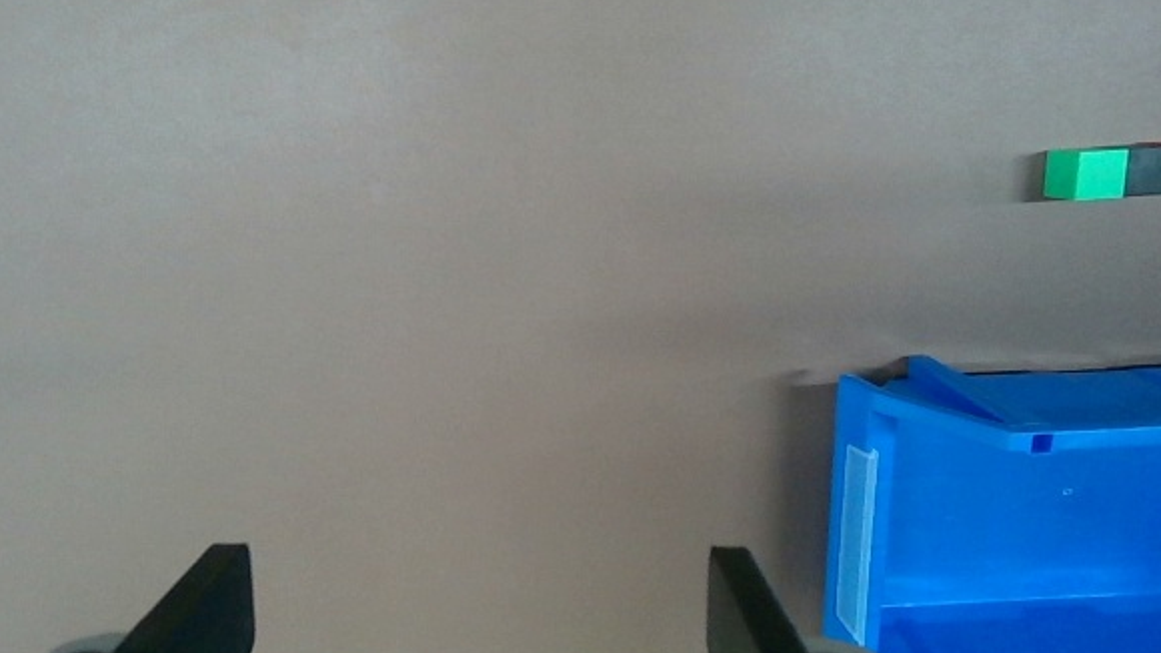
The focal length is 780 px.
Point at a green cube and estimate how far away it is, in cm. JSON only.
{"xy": [1087, 173], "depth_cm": 54.9}
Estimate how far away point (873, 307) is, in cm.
59.5
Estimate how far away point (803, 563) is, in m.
0.642
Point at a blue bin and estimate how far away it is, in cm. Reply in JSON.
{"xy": [997, 549], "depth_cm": 64.1}
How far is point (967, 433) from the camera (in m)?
0.488
